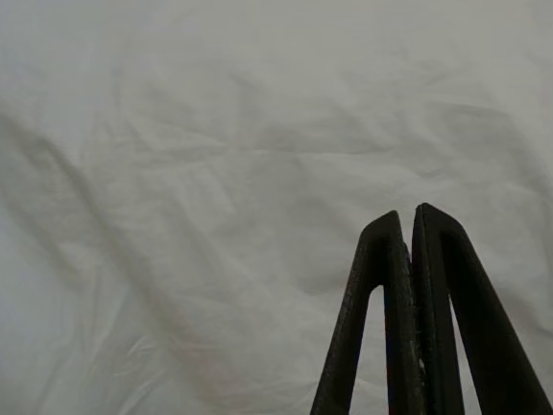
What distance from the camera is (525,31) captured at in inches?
16.68

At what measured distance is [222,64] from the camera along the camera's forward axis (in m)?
0.450

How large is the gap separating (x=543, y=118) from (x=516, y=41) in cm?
6.0

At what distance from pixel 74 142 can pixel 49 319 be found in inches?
5.31

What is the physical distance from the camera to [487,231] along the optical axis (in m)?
0.402

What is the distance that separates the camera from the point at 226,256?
435 mm

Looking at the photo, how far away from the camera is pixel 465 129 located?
0.405 metres

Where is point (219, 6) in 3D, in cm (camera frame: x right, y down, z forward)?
(-3.9, -14.6, 47.9)

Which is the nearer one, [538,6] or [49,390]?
[538,6]

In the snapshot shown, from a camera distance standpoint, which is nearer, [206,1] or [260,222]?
[260,222]

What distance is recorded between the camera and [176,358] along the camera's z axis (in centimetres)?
47.2

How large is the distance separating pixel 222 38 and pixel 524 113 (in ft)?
0.704

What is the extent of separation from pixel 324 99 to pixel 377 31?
0.213 ft

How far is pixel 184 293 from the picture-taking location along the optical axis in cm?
44.2

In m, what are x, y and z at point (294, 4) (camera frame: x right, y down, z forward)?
(0.015, -0.146, 0.470)

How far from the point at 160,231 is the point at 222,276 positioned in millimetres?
52

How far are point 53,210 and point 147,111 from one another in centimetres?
10.3

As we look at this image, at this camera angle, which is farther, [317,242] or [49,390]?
[49,390]

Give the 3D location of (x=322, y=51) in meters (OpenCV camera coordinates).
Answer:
(0.033, -0.106, 0.439)

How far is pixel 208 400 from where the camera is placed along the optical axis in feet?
1.522

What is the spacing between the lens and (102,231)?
1.538 ft
